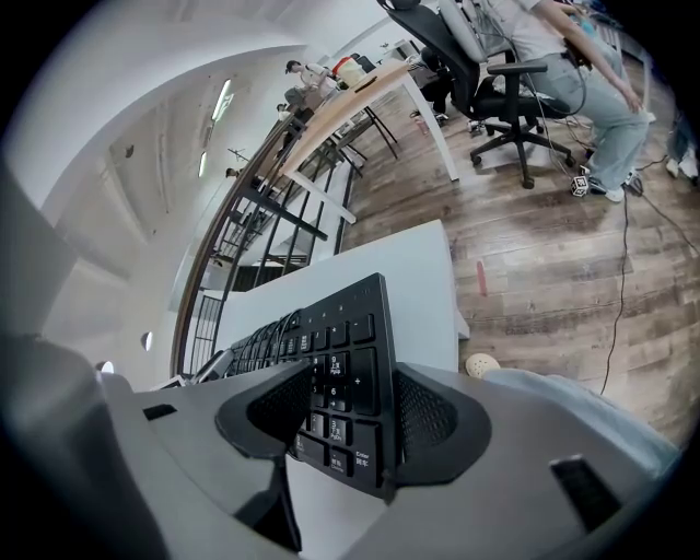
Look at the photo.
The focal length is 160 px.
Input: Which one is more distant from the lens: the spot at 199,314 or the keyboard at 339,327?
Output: The spot at 199,314.
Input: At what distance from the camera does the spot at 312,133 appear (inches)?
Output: 30.0 inches.
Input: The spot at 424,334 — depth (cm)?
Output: 10.1 centimetres.
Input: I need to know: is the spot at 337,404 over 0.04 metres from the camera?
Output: Yep.
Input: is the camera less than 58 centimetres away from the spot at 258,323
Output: Yep.
